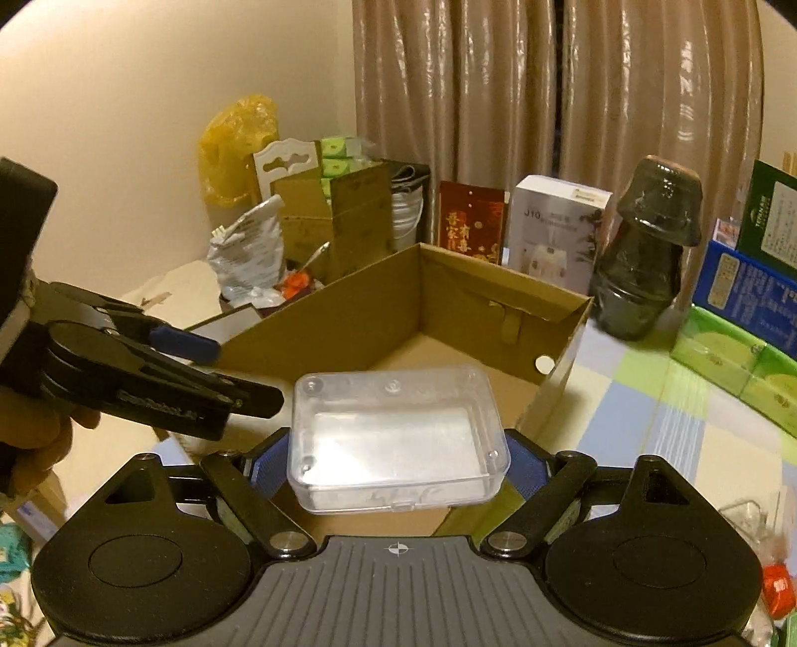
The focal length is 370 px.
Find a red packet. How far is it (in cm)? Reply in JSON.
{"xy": [471, 212], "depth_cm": 54.1}
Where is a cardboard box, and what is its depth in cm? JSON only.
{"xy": [424, 306], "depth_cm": 47.4}
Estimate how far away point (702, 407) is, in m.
0.360
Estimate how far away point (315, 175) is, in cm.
132.7
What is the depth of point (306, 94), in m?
1.503
